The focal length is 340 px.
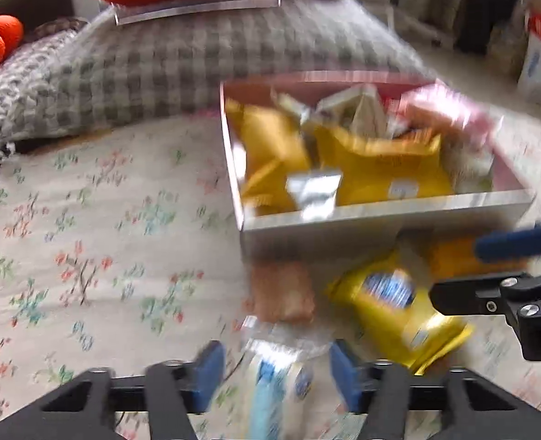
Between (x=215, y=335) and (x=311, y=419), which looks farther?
(x=215, y=335)

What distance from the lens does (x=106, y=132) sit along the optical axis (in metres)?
0.341

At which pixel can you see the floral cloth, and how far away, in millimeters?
(94, 247), 242 millimeters

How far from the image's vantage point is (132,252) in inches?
9.41

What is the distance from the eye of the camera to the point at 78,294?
21.4 cm

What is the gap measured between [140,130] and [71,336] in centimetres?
22.9

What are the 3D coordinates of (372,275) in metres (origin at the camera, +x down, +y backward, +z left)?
(0.033, -0.205, -0.064)

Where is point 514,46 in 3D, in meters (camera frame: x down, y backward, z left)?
(-0.971, -1.291, -1.249)

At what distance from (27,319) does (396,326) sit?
0.252 m

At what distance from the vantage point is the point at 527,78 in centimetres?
123.9

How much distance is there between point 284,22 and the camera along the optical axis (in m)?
0.383

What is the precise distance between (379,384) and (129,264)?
200 mm

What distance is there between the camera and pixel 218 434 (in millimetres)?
160

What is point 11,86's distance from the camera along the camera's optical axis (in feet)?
1.168

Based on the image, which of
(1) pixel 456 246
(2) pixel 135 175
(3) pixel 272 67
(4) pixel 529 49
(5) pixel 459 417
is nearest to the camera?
(5) pixel 459 417

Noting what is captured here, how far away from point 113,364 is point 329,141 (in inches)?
8.43

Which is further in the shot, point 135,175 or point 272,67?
point 272,67

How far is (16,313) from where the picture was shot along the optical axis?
0.200 metres

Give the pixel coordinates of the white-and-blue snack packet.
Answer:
[278,388]
